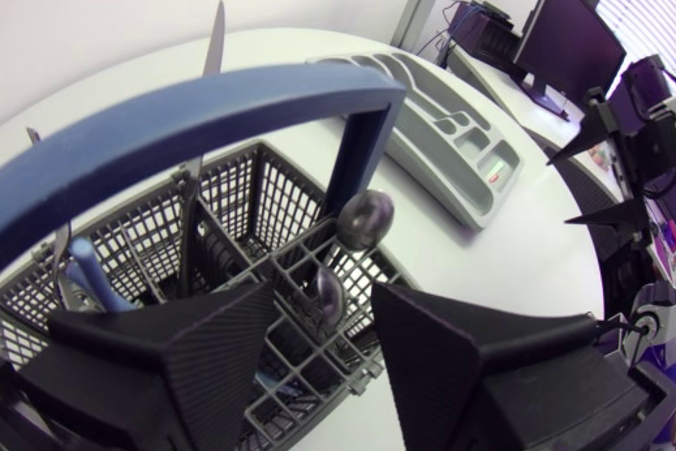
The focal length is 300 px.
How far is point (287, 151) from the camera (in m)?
0.367
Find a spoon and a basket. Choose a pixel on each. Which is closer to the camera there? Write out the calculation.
Spoon: pixel (366, 217), depth: about 14.3 cm
Basket: pixel (253, 210), depth: about 23.3 cm
Compare the depths: 14.3 < 23.3
Closer to the camera: spoon
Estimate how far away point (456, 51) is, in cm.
102.0
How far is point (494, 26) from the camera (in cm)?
86.9
